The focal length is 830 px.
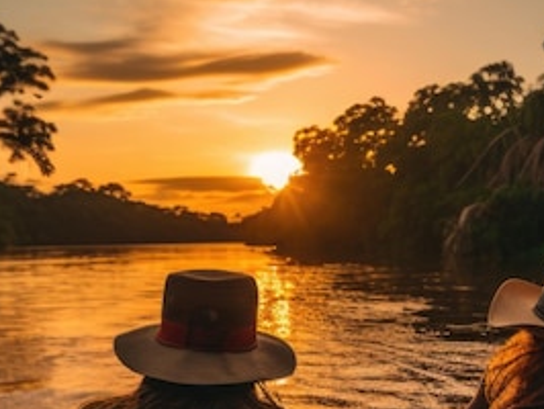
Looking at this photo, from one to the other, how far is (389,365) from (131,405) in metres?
8.73

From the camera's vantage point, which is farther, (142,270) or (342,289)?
(142,270)

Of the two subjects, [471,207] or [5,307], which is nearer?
[5,307]

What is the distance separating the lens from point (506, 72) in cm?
5754

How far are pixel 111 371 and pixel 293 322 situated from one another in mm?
5356

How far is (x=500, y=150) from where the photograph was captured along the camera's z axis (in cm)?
4568

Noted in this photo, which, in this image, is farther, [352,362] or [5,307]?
[5,307]

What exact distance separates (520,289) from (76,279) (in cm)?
2563

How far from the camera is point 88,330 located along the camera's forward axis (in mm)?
13945

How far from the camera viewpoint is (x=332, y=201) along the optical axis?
67.9 m

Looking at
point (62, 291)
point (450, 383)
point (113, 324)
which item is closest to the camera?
point (450, 383)

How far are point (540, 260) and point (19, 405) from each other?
2760 cm

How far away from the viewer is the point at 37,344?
12.3m

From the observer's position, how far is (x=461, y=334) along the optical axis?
12.8 m

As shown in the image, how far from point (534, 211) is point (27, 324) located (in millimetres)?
25298

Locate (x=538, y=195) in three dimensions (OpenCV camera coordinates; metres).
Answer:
(11.49, -0.38, 34.91)

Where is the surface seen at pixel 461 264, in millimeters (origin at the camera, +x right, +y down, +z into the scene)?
(7768, 2489, 33302)

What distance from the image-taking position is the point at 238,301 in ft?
6.77

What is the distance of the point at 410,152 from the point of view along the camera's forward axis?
58.6 meters

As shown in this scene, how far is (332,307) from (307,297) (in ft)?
9.44

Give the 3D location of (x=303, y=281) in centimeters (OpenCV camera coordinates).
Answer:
(107, 255, 2708)

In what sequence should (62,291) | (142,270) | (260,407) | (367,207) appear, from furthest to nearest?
(367,207)
(142,270)
(62,291)
(260,407)

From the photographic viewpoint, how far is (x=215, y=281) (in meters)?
2.07
